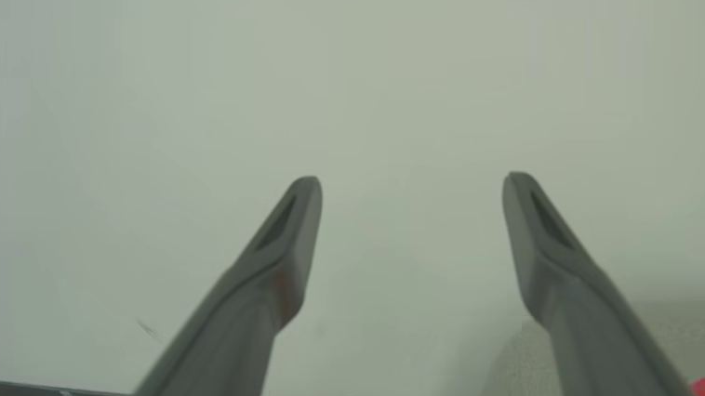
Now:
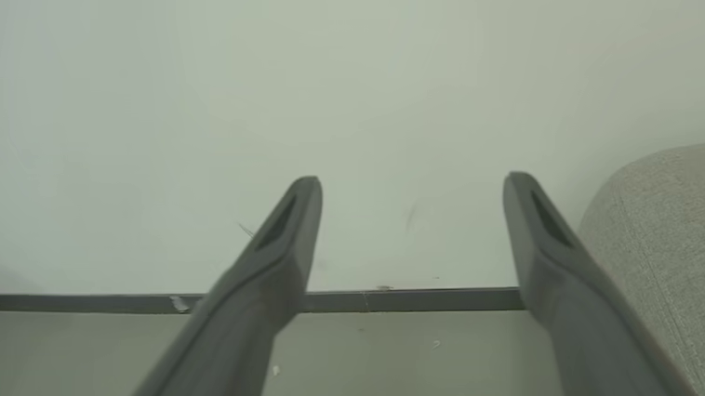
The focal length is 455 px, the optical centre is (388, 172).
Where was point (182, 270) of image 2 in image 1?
[82, 364]
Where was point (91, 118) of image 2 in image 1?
out of view
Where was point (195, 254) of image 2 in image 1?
[92, 349]
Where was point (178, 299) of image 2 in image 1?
[67, 395]
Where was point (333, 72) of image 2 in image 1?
[251, 184]
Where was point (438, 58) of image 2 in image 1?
[359, 183]
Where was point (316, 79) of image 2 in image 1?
[234, 189]
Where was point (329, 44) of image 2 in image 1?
[249, 157]
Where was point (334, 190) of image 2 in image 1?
hidden
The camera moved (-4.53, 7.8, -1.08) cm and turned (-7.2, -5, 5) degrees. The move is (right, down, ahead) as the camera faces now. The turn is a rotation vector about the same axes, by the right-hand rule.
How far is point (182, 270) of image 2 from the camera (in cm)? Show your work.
Match in image 1: (82, 364)
Lens distortion: too large to triangulate
Depth by eye ≈ 77.0 cm
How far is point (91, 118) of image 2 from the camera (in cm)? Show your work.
Match in image 1: out of view, so can't triangulate
Depth by eye ≈ 62.8 cm
